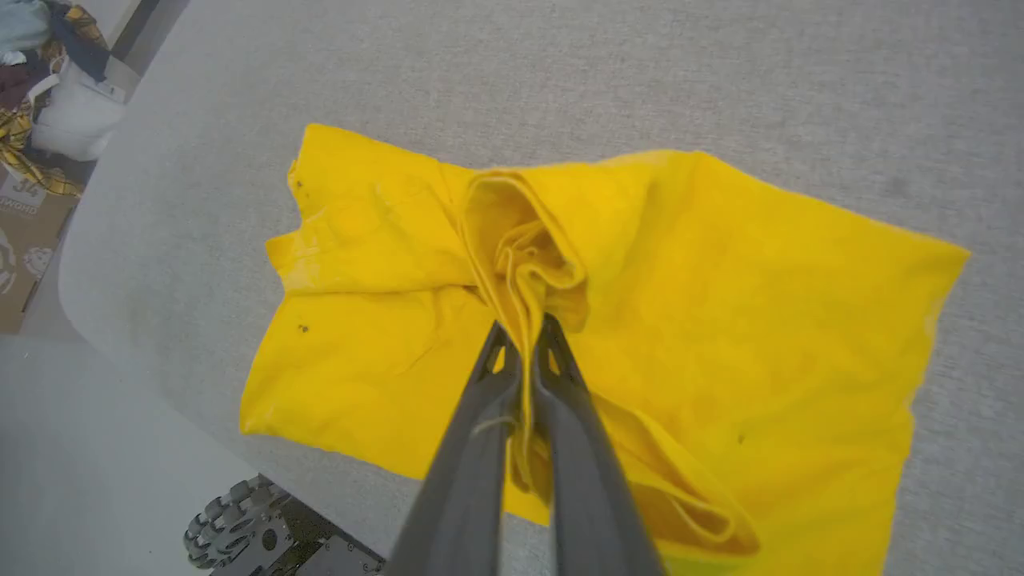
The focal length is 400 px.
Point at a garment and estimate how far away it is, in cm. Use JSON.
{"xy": [760, 320], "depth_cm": 15.4}
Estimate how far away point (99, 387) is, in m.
1.033
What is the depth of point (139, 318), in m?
0.339
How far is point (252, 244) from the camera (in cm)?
28.9
